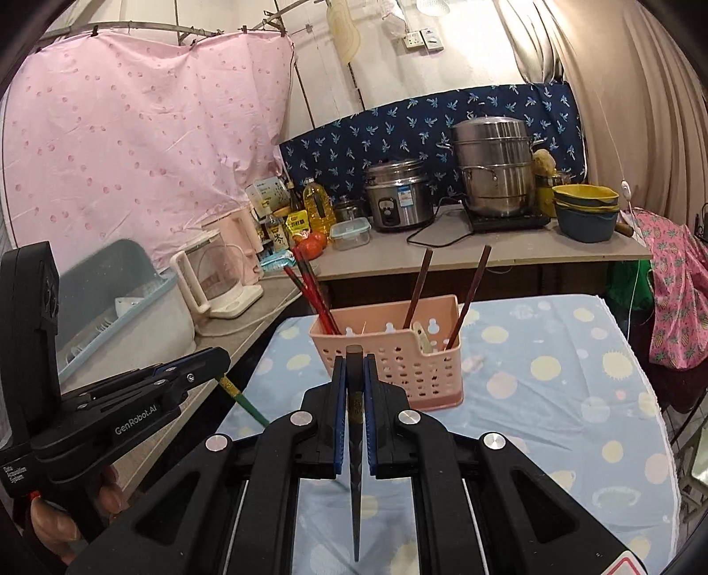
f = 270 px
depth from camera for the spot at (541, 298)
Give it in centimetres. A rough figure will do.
Around 49 centimetres.
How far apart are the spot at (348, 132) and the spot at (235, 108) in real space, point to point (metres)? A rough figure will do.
Somewhere around 0.54 metres.
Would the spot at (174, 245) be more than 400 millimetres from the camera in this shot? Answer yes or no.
Yes
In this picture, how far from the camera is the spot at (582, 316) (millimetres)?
It's about 396 millimetres away.
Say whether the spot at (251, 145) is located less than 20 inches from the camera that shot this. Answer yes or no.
No
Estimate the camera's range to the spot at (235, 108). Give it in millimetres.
It's about 908 millimetres away.
